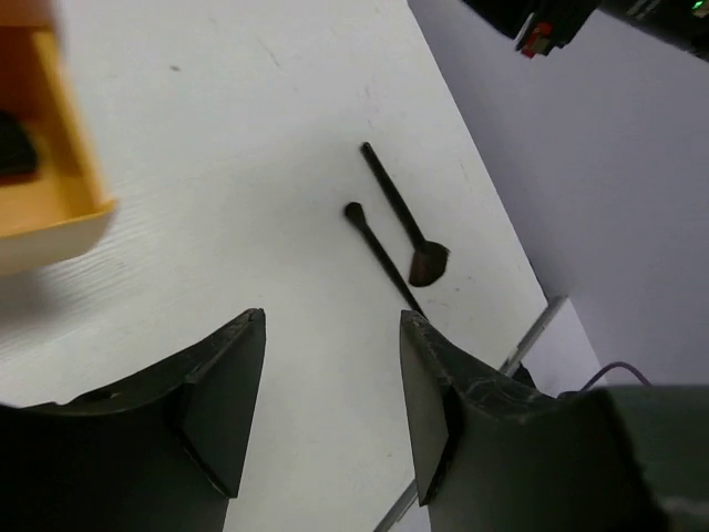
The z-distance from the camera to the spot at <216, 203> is 0.39 m.
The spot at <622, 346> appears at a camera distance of 0.71 m.
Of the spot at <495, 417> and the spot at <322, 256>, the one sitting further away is the spot at <322, 256>.
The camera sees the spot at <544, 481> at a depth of 0.05 m.
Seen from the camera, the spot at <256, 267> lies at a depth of 0.41 m.
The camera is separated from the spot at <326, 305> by 0.45 m.
